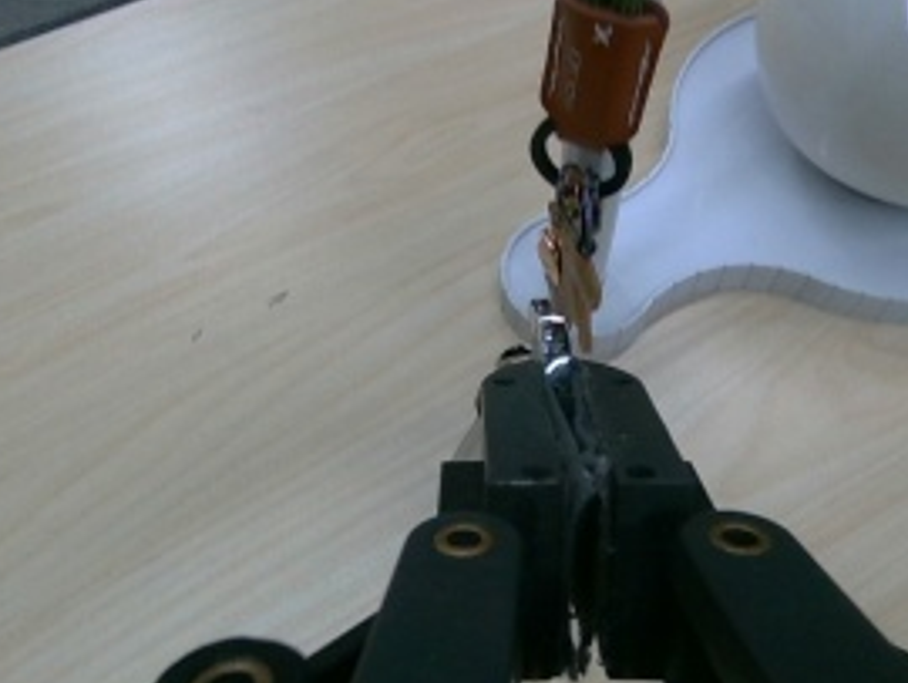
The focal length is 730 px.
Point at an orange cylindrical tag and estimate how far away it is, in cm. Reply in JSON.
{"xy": [603, 45], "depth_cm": 15.2}
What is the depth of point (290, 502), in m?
0.243
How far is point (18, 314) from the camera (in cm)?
28.1
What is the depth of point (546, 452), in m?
0.086
